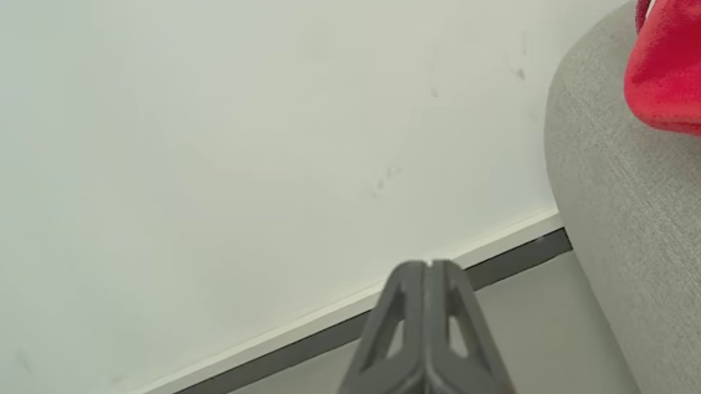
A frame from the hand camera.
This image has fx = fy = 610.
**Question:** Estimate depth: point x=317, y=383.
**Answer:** 0.809 m

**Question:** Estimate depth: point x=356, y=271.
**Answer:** 0.769 m

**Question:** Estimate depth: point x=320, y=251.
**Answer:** 0.756 m

